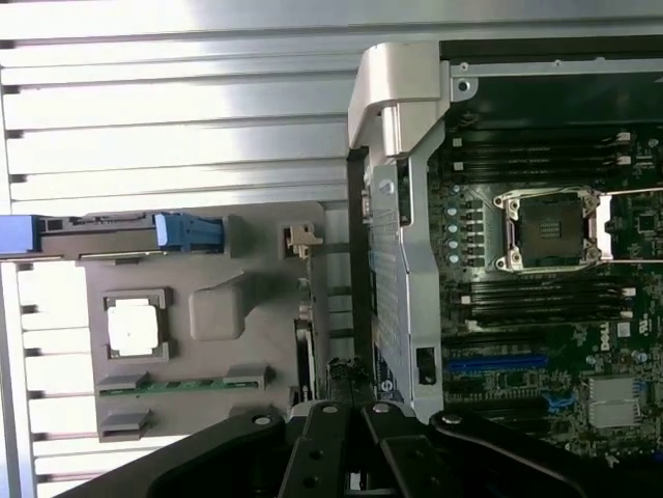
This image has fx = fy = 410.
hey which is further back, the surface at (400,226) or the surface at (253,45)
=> the surface at (253,45)
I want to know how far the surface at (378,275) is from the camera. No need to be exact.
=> I'd say 31cm.
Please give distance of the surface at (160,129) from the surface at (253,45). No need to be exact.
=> The distance is about 11cm.
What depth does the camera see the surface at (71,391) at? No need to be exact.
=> The camera is 38cm from the surface at (71,391).
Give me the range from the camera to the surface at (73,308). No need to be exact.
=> Close to 37cm.
